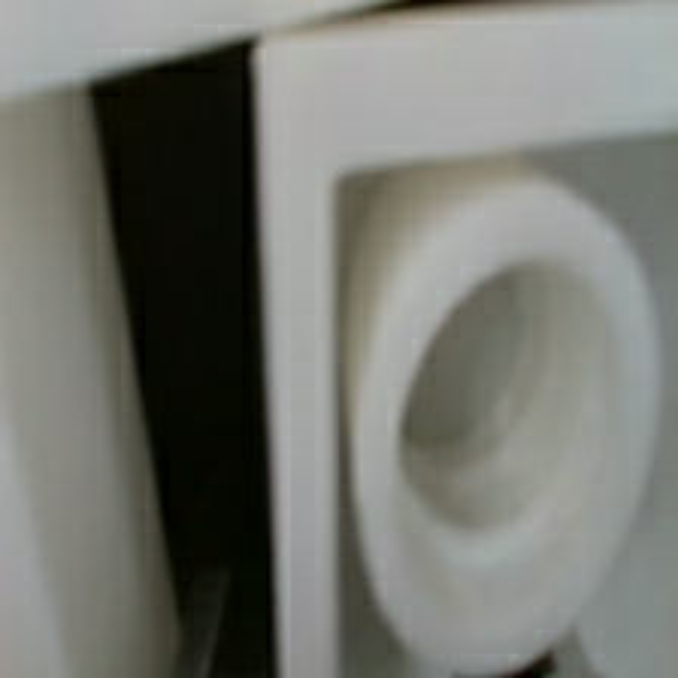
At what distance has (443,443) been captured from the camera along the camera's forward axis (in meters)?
0.082

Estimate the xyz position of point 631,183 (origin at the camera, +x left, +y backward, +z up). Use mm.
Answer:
(-44, -74, 13)

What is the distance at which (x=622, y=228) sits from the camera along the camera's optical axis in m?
0.076

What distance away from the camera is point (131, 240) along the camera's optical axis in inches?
3.04

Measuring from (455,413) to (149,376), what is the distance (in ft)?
0.171

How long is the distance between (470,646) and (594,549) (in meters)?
0.018

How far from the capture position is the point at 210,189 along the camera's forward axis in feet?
0.251

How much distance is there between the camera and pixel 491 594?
6.6cm

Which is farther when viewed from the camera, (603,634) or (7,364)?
(603,634)

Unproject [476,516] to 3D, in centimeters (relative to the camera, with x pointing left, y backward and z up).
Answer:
(-2.0, -7.2, -1.6)

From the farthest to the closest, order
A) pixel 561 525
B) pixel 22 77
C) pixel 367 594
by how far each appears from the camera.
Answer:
pixel 367 594 > pixel 561 525 > pixel 22 77

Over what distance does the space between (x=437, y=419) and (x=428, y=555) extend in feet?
0.057

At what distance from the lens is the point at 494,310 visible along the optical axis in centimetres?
7.7

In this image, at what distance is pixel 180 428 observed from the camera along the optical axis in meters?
0.084

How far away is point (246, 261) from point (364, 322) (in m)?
0.029

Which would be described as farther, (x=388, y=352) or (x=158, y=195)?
(x=158, y=195)

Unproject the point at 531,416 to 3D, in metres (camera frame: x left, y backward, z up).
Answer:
(-0.029, -0.074, -0.007)

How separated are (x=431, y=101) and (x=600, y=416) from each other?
3.4 centimetres

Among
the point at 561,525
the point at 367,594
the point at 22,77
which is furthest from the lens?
the point at 367,594

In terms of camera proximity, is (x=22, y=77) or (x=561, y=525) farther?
(x=561, y=525)

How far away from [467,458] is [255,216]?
4.2 centimetres

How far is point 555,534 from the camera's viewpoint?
2.57 inches

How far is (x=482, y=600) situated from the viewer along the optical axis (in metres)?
0.066
